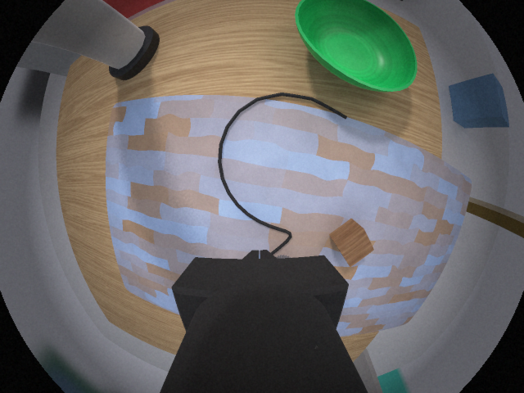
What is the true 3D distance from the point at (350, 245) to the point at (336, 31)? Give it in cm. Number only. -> 25
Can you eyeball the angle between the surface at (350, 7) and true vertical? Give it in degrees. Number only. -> 28
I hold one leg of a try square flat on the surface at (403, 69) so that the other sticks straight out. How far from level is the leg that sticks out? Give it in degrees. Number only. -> 27
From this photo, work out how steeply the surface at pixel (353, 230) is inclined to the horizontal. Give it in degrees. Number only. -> 89
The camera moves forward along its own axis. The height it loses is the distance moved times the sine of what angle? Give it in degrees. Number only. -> 77
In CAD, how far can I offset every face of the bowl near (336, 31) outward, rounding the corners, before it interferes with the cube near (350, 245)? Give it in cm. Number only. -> 13
